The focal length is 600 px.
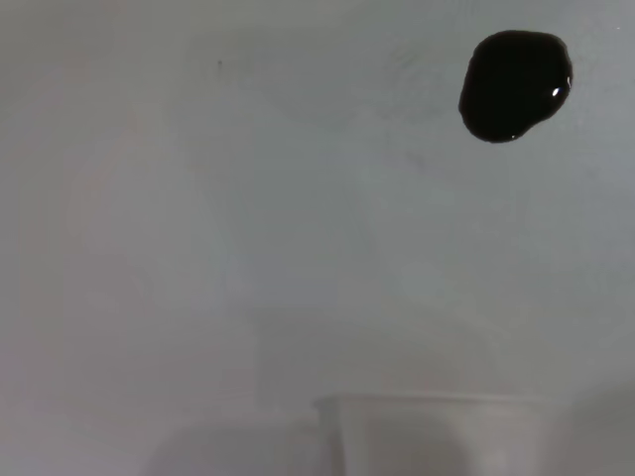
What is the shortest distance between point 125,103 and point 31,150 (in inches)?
2.40

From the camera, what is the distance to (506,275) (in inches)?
10.84

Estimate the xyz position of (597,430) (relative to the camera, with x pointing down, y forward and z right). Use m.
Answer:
(0.077, 0.248, 0.116)

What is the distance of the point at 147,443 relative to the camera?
28.5 centimetres

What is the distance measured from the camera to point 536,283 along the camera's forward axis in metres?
0.272

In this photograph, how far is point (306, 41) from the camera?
1.116 feet

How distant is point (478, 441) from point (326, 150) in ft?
0.516

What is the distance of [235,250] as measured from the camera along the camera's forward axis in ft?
1.006

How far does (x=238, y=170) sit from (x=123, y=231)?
0.228 ft

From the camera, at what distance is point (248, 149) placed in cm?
32.5

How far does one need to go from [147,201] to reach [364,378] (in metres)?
0.150

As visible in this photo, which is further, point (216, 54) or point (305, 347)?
point (216, 54)

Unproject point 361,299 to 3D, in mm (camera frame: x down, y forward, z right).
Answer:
(28, 285, 24)

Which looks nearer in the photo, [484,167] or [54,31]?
[484,167]

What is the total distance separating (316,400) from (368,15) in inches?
8.25

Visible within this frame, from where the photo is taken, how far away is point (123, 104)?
1.153 ft

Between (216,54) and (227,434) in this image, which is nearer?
(227,434)

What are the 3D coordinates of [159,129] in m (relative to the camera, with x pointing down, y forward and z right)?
(-0.063, 0.341, -0.085)

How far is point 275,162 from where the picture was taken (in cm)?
31.9

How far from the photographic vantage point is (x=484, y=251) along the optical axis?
0.281 m

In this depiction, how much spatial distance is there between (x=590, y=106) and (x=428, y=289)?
0.391 ft
